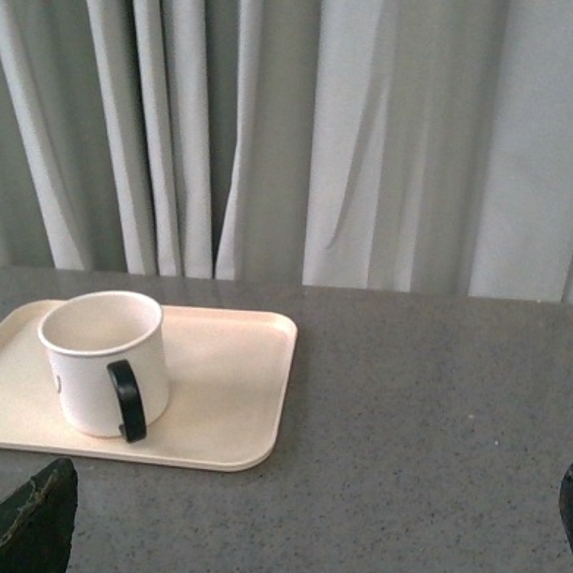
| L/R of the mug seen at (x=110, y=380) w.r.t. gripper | left |
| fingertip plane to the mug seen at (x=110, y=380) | 11 inches |
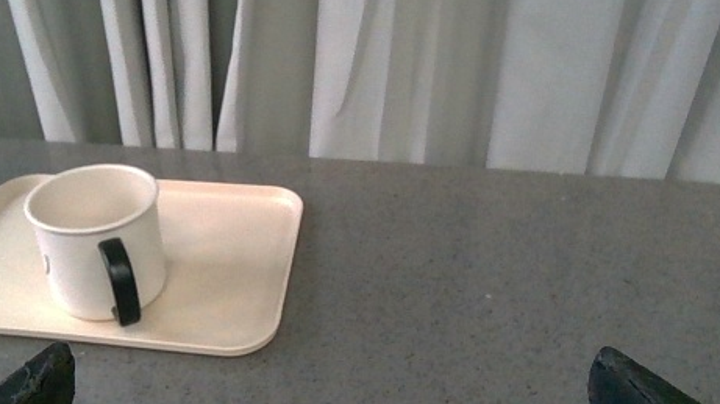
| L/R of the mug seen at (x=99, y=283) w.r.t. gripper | left |
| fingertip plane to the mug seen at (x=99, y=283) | 11 inches |
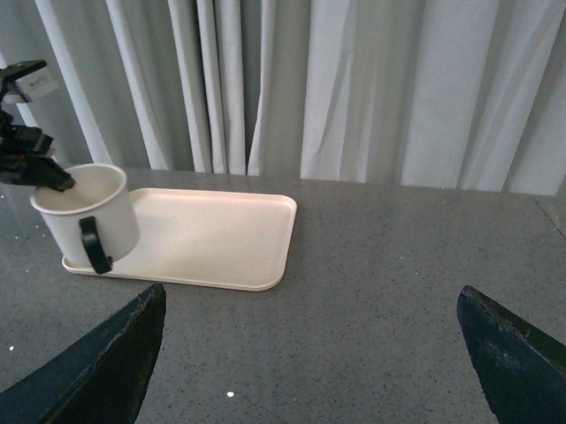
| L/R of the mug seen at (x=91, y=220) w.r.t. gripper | left |
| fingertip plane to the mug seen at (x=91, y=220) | 9 inches |
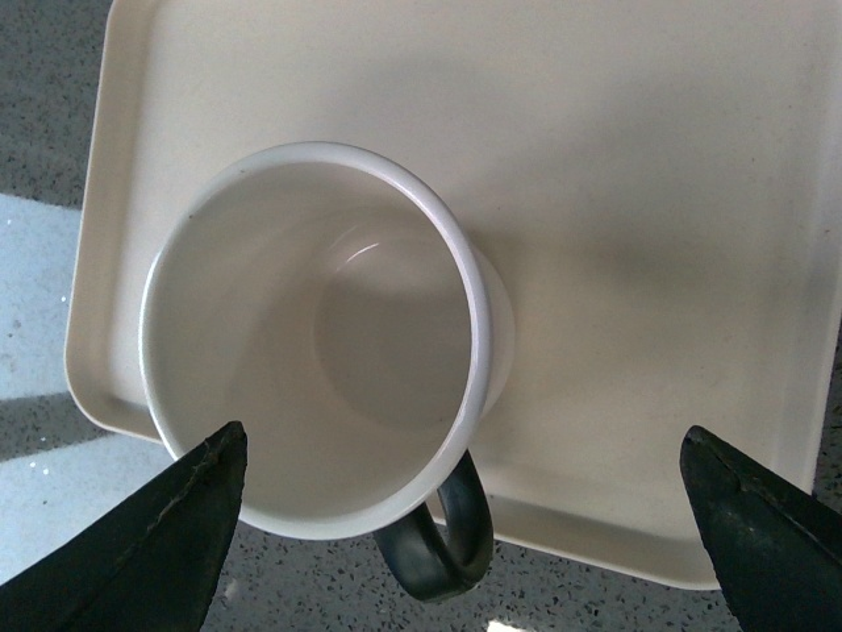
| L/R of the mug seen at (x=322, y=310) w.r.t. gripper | left |
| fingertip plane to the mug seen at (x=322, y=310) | 4 inches |
